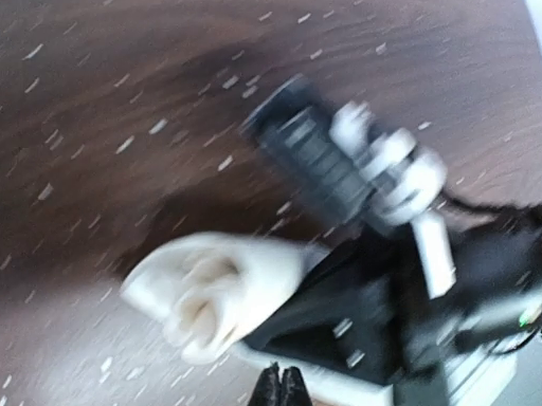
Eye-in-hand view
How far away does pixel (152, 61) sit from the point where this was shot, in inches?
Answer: Estimated at 6.6 in.
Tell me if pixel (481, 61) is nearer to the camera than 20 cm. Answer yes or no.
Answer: no
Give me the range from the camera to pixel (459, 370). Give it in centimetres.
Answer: Somewhere near 29.3 cm.
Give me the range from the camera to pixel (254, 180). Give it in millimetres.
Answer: I'd estimate 193 mm.
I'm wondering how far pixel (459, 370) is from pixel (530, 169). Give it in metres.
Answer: 0.255 m
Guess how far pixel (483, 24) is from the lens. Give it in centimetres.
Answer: I'd estimate 31.3 cm.
